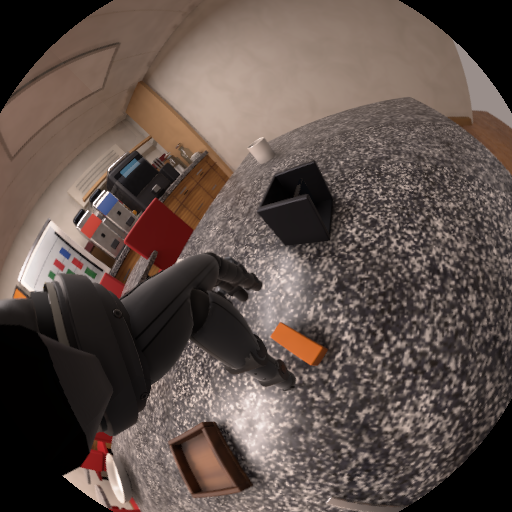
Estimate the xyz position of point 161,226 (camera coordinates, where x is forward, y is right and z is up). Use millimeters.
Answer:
(1278, -765, 239)

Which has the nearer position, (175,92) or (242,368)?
(242,368)

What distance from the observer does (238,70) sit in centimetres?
138.0

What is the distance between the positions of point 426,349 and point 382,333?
2.37 inches

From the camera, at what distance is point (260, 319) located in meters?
0.269

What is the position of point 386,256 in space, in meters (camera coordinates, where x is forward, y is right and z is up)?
(0.195, 0.178, -0.001)

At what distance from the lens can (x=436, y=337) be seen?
0.336ft

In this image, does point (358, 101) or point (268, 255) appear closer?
point (268, 255)

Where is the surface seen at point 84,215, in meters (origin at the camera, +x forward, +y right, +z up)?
(1.329, -2.005, 0.473)

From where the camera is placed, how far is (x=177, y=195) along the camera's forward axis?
228.0cm

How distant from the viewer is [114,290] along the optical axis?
1.484 metres

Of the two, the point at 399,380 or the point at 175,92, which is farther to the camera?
the point at 175,92

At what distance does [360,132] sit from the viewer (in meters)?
0.403

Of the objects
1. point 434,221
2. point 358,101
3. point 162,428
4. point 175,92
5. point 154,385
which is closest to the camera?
point 434,221

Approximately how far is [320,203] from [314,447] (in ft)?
1.298

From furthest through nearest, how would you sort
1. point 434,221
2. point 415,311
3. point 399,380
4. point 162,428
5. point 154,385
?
point 154,385, point 162,428, point 434,221, point 415,311, point 399,380

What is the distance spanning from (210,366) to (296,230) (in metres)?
0.282

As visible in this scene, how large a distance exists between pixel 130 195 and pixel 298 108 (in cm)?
246.3

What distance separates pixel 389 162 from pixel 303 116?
2.282m

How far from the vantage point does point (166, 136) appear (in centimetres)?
246.4

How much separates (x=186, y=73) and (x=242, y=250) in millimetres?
3045

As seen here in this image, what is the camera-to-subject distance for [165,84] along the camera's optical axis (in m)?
1.609

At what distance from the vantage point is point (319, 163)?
431mm
